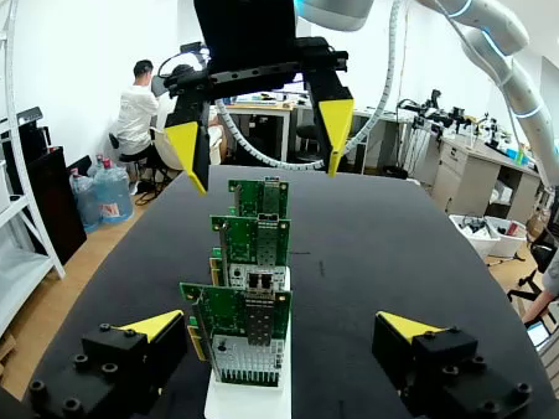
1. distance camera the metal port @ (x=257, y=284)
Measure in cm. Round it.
About 14cm
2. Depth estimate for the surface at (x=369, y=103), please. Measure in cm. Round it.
About 266cm
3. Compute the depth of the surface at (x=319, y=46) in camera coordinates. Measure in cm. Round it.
About 17cm
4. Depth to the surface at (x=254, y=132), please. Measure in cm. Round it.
About 240cm
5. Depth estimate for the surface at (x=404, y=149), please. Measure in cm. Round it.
About 248cm
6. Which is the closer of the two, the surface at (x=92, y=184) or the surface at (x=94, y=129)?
The surface at (x=92, y=184)
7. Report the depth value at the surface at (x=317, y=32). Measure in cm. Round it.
About 237cm
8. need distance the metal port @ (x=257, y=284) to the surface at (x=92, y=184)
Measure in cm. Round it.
About 202cm
